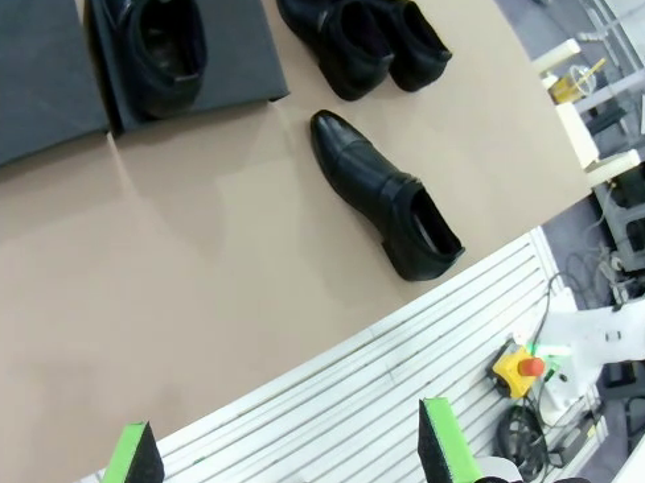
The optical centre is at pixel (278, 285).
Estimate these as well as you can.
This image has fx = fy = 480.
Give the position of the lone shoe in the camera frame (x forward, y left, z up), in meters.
0.580, -0.129, 0.116
